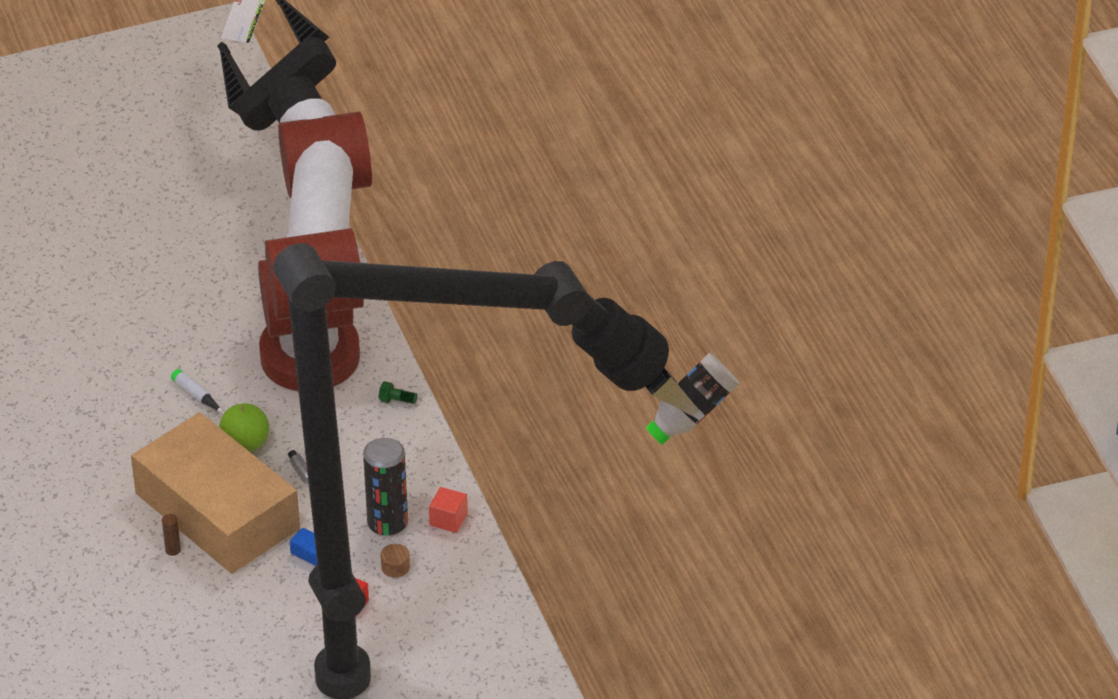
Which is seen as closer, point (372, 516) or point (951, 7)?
point (372, 516)

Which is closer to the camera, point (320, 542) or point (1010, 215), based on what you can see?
point (320, 542)

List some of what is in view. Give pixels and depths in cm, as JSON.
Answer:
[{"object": "cylinder", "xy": [395, 560], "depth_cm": 458.6}, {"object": "box", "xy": [216, 492], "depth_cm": 460.8}]

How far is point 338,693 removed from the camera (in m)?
4.442

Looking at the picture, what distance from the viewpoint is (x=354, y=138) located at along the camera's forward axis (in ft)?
15.923

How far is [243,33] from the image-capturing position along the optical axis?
16.563 ft

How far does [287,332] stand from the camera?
15.684 feet

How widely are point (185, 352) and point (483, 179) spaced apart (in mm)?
1449

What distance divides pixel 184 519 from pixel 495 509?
113.6 cm

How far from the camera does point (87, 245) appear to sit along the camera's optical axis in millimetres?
5051

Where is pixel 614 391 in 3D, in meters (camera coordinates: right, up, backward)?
(0.090, -0.068, -5.889)

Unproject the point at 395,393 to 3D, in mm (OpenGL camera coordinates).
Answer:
(-218, -59, -4812)

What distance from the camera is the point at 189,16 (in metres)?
5.417

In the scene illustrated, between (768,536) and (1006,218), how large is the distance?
2.833 ft

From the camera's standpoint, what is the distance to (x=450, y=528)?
4.651 meters

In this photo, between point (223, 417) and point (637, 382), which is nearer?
point (637, 382)

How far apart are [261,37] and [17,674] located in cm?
228.2

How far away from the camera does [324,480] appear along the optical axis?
13.771 feet
